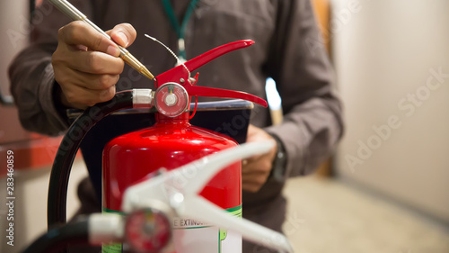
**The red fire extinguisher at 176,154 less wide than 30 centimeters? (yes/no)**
yes

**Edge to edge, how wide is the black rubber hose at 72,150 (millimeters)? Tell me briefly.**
The span of the black rubber hose at 72,150 from edge to edge is 20 millimeters.

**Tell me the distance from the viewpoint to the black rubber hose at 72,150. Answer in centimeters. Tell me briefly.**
The black rubber hose at 72,150 sits 55.8 centimeters from the camera.

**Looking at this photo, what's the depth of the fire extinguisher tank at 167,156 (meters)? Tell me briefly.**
Looking through the camera, the fire extinguisher tank at 167,156 is about 0.512 meters away.

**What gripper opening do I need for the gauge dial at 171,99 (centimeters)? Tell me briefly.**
The gauge dial at 171,99 has a width of 3.7 centimeters.

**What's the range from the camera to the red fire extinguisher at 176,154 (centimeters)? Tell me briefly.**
Along the camera's viewing axis, the red fire extinguisher at 176,154 is 51.2 centimeters out.

